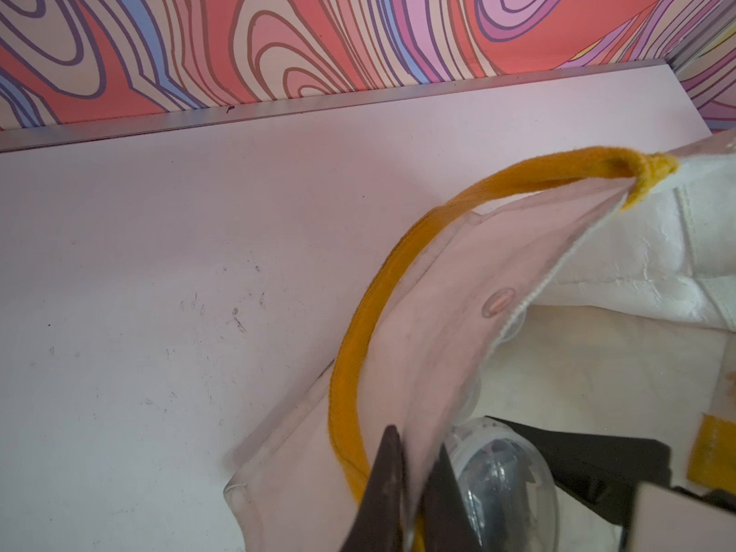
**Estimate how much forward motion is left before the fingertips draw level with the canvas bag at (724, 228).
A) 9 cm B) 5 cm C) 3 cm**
A

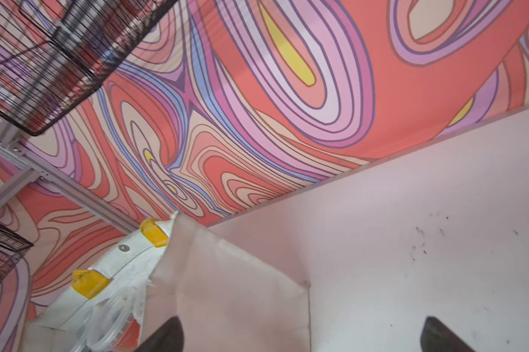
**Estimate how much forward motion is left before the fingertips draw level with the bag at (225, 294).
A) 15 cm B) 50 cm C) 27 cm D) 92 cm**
A

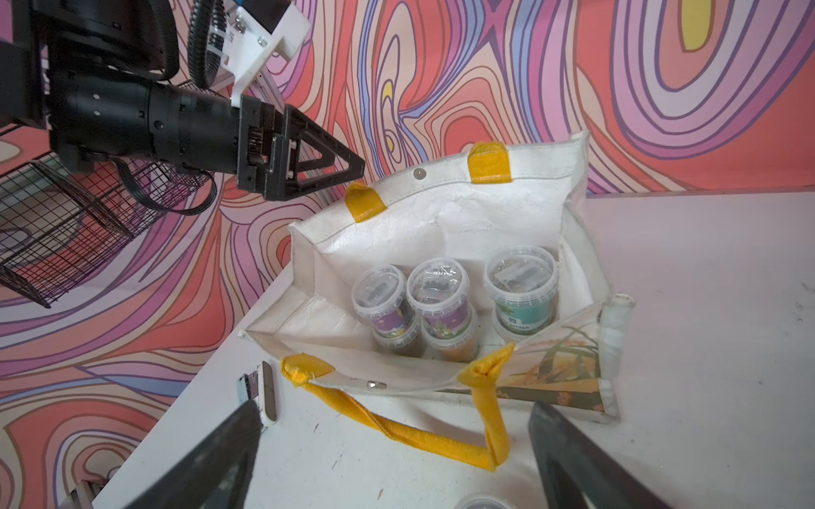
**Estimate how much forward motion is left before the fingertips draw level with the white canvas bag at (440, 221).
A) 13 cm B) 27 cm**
B

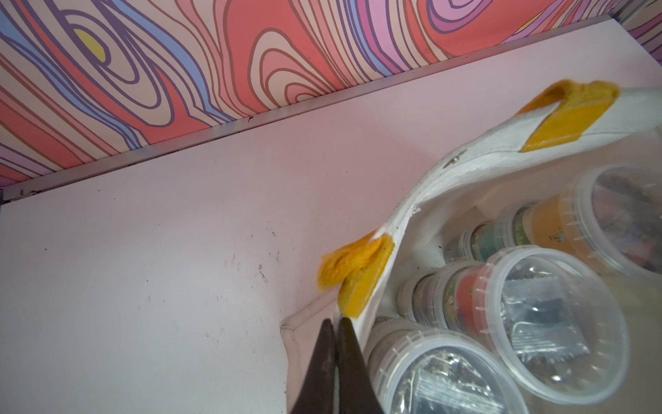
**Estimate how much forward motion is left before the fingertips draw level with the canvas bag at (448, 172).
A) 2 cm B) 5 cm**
B

